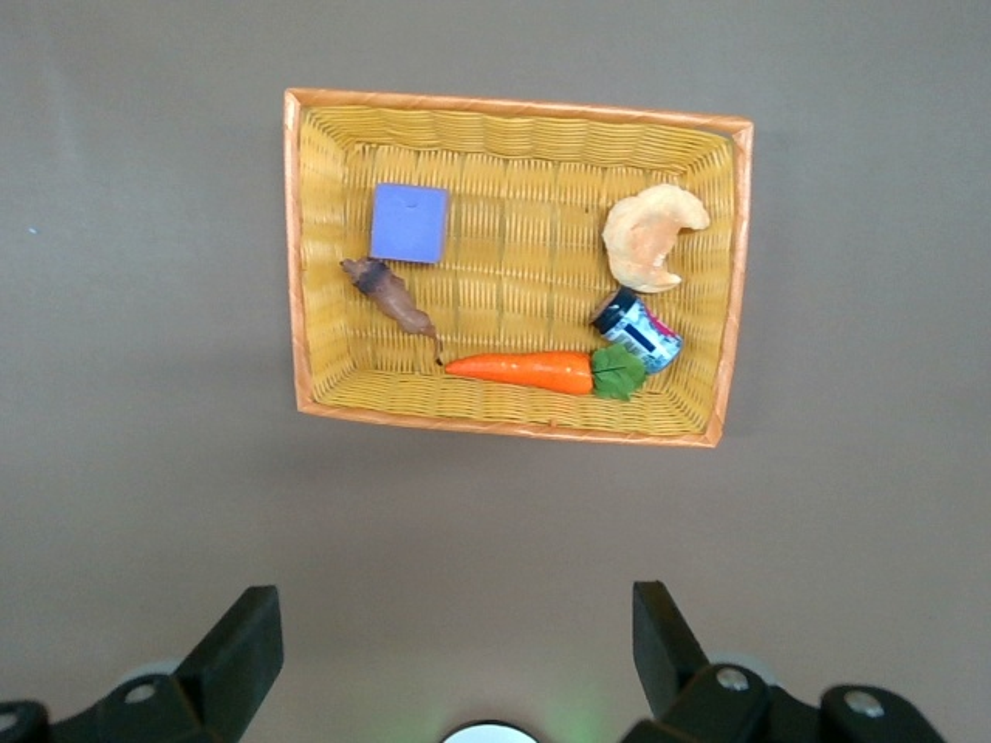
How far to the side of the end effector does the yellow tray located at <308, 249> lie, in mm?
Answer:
154 millimetres to the left.
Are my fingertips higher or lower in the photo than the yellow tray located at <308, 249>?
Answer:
Lower.
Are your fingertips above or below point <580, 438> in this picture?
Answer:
Below.
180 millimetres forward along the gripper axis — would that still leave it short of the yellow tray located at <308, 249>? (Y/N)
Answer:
Y.
